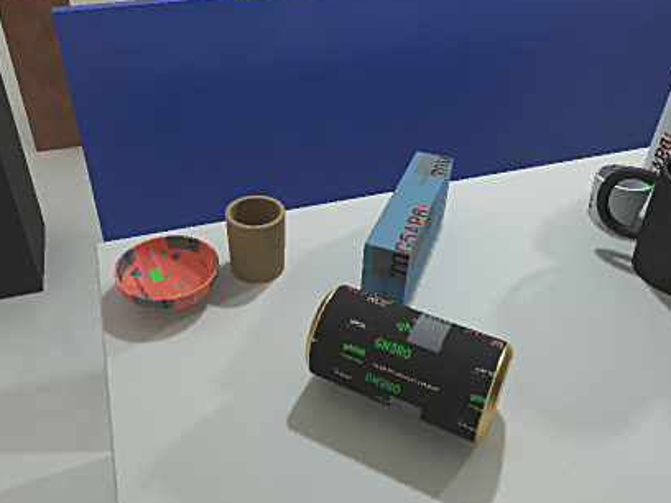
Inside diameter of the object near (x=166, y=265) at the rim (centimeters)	8
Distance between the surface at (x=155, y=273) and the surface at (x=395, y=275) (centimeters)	20
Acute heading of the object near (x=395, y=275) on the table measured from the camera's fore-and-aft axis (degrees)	19
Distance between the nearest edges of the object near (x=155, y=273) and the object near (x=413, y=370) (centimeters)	10
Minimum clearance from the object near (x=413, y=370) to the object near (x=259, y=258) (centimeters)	8
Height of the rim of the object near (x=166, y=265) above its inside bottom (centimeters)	3
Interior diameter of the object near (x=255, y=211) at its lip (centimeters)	4
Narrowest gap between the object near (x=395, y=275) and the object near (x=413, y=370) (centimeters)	3
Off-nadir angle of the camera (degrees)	53
